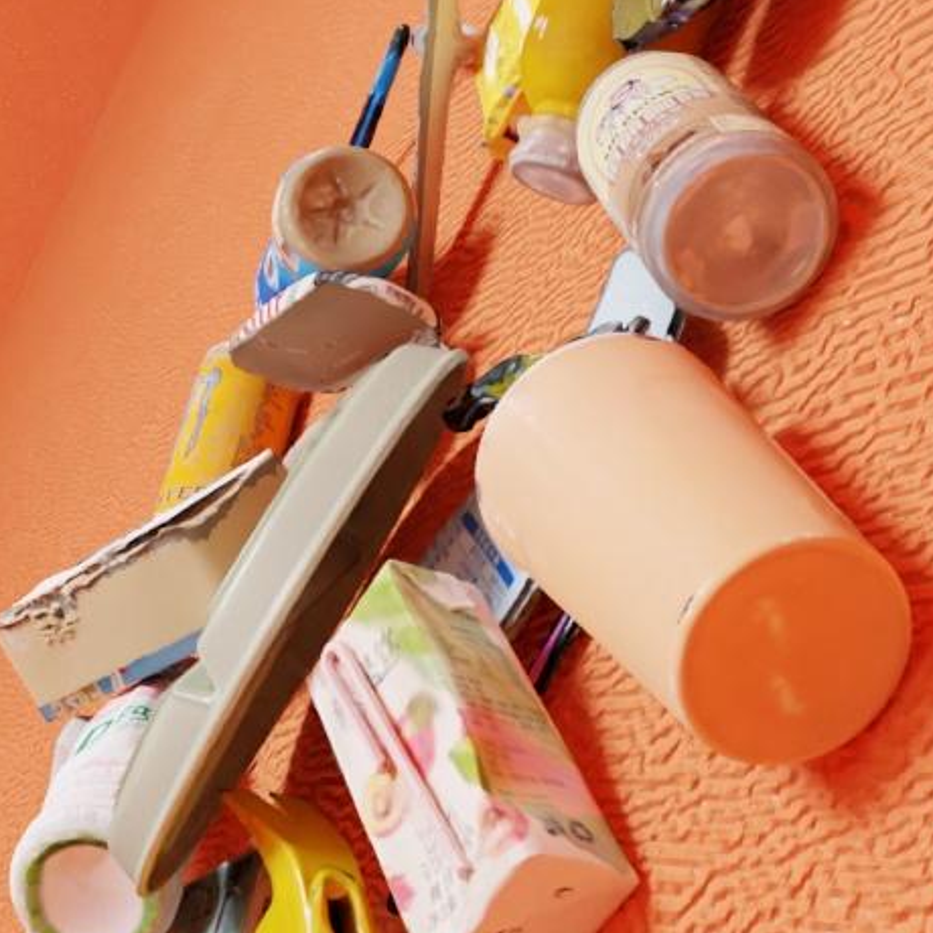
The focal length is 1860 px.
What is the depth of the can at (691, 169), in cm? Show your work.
Opposite edges: (595, 80), (804, 291)
Actual size: about 9.4 cm
Size in the image = sqrt((804 - 595)^2 + (291 - 80)^2) = 297 px
Distance from the camera = focal length * actual size / size in the image = 1860 * 9.4 / 297 = 58.9 cm
